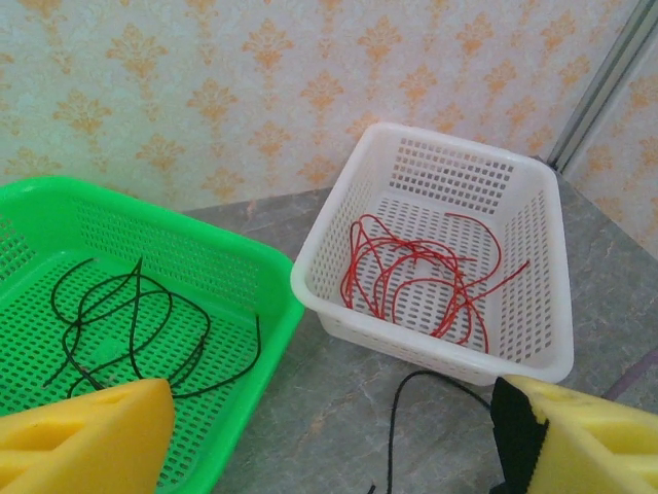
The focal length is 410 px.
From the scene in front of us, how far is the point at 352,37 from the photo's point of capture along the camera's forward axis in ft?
1.610

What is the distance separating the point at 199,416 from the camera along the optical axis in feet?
1.272

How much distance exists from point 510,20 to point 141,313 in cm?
60.5

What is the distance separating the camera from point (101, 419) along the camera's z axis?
7.2cm

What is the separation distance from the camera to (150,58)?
17.05 inches

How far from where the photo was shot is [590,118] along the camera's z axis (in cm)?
69.6

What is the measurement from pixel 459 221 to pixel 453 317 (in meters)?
0.181

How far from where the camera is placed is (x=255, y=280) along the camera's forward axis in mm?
433

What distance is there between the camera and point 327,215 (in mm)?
447

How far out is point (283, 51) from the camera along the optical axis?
18.72 inches

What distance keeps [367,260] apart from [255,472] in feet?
0.927

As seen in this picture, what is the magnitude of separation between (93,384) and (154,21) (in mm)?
366

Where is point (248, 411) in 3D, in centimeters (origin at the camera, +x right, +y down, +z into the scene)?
(-5.7, 12.3, 30.5)

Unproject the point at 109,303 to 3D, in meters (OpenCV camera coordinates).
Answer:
(-0.248, 0.063, 0.464)

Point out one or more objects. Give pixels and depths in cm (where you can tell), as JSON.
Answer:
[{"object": "white basket", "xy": [334, 298]}, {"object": "green basket", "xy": [269, 270], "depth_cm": 41.5}]

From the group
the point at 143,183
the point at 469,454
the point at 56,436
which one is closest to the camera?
the point at 56,436

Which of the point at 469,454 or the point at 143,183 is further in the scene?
the point at 143,183

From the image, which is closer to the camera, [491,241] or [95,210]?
[95,210]
